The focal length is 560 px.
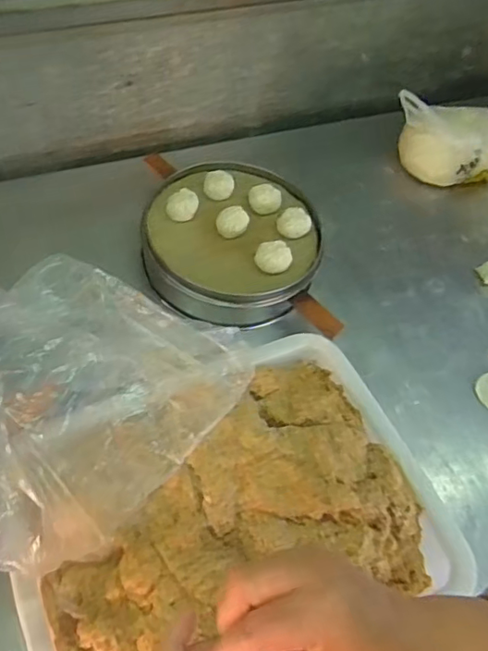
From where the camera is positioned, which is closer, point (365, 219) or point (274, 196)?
point (274, 196)

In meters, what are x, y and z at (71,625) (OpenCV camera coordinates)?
(-0.139, 0.238, 0.443)

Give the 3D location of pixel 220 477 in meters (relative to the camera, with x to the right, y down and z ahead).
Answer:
(-0.024, 0.137, 0.515)

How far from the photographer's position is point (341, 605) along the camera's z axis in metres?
0.297

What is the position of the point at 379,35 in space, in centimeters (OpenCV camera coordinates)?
(21.6, -47.5, 93.4)

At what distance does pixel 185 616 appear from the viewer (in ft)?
1.474

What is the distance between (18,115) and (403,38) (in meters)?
0.634

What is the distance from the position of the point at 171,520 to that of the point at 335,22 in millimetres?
797

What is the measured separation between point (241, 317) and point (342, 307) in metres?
0.137

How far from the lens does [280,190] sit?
2.571ft

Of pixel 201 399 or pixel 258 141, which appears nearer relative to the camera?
pixel 201 399

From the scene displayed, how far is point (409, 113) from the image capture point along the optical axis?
36.49 inches

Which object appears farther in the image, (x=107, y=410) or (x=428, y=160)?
(x=428, y=160)

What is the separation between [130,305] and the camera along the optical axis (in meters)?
0.520

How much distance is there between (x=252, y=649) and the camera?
0.305m

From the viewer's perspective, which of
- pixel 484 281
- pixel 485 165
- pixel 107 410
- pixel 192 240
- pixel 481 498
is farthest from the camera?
pixel 485 165

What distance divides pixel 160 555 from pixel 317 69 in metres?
0.819

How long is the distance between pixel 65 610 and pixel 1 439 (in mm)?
161

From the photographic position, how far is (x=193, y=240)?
0.757 m

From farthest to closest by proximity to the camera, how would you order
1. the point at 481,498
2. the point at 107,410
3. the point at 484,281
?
the point at 484,281 → the point at 481,498 → the point at 107,410

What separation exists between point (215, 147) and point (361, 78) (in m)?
0.282

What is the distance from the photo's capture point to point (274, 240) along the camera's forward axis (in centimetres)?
74.8

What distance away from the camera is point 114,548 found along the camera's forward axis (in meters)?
0.468
